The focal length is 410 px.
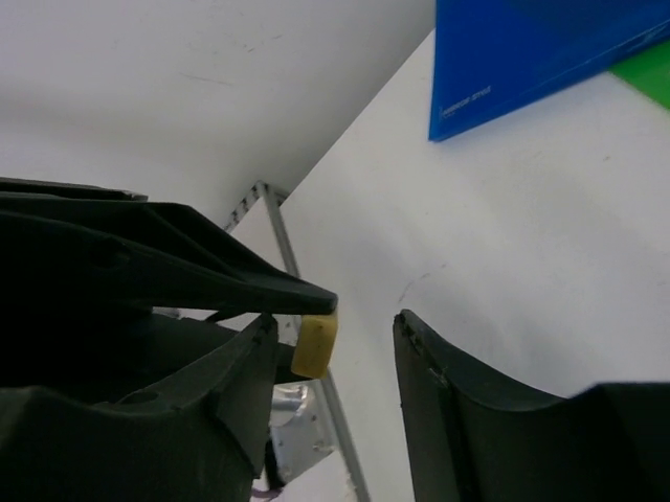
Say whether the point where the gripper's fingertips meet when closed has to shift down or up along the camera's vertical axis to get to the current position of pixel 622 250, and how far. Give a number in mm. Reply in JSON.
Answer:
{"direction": "up", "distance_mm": 26}

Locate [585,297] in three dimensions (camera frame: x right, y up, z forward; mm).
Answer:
(173, -31, 288)

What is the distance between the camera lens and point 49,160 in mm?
581

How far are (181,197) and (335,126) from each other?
28.1cm

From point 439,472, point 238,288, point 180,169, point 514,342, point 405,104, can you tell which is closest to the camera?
point 439,472

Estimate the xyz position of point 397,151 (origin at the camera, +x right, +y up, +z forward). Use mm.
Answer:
(65, 117, 470)

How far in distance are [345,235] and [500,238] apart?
0.193m

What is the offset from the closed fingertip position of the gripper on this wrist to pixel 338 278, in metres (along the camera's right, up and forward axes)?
(0.000, -0.006, 0.329)

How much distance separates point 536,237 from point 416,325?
0.805 ft

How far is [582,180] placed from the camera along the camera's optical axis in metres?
0.313

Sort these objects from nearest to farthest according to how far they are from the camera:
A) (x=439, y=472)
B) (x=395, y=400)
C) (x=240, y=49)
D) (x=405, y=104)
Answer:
(x=439, y=472)
(x=395, y=400)
(x=405, y=104)
(x=240, y=49)

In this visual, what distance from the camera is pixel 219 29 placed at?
522 mm

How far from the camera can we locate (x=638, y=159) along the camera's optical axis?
11.41 inches

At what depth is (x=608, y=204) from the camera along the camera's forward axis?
0.295m

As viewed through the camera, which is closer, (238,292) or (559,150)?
(238,292)

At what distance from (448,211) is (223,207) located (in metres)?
0.453

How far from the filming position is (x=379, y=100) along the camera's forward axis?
0.520m

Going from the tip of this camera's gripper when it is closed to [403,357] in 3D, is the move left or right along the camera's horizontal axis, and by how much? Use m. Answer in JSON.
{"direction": "right", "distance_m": 0.021}

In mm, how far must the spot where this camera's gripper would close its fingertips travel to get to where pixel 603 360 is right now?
219

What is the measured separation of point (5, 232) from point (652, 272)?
1.078ft

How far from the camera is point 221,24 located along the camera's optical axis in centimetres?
51.9

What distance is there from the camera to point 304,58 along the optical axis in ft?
1.894

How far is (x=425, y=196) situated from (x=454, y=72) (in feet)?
0.439

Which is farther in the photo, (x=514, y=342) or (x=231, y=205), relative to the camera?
(x=231, y=205)

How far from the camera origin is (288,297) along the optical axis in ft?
0.464

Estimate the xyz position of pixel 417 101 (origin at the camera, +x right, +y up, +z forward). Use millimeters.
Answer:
(88, 174, 469)

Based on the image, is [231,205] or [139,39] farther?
[231,205]
